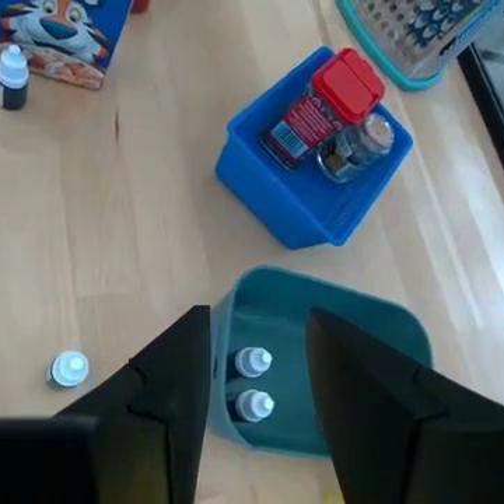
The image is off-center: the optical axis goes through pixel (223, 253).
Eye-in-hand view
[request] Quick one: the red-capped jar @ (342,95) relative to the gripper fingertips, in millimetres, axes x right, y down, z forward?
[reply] (76, -129, 214)
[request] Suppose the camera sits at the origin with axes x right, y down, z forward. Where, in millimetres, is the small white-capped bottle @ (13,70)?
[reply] (-124, -108, 271)
